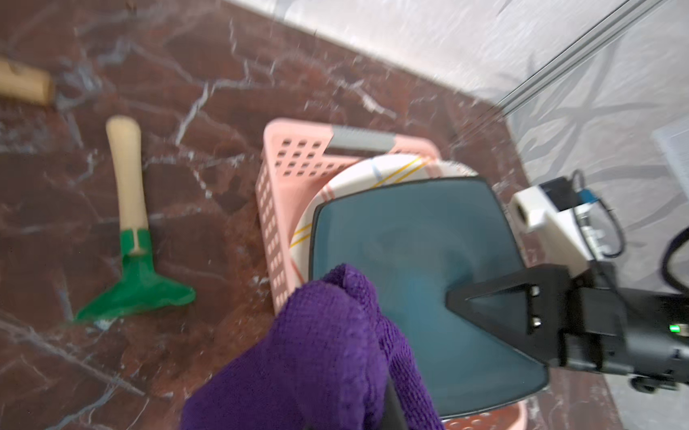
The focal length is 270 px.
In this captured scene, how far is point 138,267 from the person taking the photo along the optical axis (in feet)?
0.693

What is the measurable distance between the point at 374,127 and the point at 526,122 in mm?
507

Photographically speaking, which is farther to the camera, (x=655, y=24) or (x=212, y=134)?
(x=655, y=24)

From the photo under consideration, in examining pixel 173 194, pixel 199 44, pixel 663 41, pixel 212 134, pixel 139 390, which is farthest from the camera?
pixel 663 41

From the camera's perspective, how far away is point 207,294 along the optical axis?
0.771 feet

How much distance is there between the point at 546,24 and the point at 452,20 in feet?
0.691

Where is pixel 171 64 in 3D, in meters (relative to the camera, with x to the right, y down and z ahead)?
(-0.179, -0.145, 0.294)

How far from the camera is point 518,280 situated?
20.3 centimetres

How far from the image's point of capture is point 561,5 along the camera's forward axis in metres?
0.499

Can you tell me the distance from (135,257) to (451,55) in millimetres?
606

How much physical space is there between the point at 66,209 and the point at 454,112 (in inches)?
22.99

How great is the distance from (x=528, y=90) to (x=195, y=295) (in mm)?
796

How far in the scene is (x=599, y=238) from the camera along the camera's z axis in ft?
0.752

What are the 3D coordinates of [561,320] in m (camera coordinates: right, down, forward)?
(0.154, 0.070, 0.183)

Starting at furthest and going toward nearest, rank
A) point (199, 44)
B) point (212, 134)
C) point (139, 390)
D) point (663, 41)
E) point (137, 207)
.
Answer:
1. point (663, 41)
2. point (199, 44)
3. point (212, 134)
4. point (137, 207)
5. point (139, 390)

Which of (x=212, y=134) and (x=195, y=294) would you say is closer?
(x=195, y=294)

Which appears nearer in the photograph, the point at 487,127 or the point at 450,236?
the point at 450,236

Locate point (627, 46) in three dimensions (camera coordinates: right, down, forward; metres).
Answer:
(0.561, -0.312, 0.523)

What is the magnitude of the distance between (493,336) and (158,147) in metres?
0.325

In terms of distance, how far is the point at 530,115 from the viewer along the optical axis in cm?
67.1

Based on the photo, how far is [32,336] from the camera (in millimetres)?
181

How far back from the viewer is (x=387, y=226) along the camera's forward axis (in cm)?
25.0

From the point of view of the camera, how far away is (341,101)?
1.311 ft
